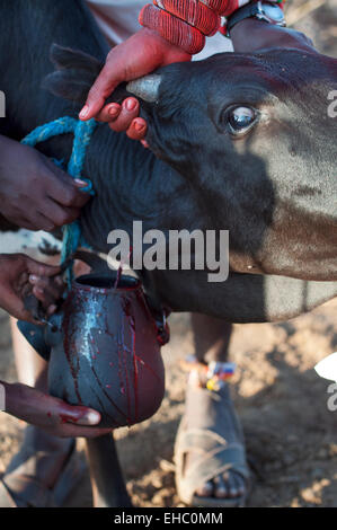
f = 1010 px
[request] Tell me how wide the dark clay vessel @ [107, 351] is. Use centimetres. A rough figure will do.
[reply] 13 cm
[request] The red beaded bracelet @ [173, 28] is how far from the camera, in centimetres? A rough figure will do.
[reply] 119 cm
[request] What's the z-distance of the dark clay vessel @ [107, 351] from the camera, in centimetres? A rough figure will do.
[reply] 122 cm
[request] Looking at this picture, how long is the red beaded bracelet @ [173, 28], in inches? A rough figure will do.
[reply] 3 in
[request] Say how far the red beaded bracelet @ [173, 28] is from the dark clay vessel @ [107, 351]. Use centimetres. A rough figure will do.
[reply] 39 cm
